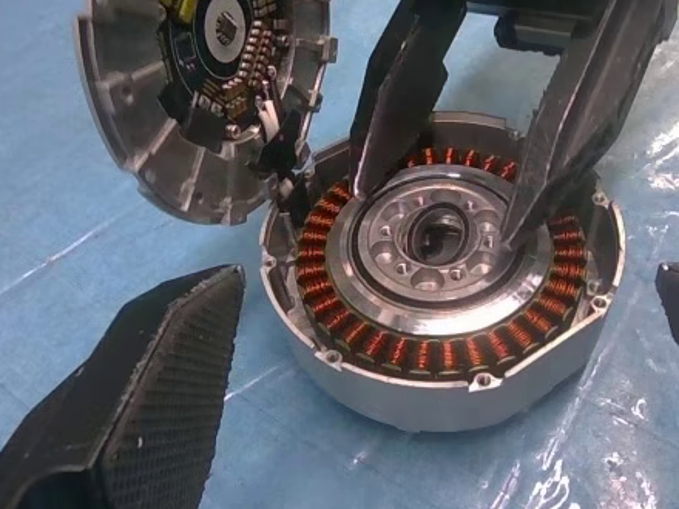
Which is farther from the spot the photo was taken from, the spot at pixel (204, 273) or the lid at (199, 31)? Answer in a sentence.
Comparing the spot at pixel (204, 273) with the lid at (199, 31), the object at greater depth is the lid at (199, 31).

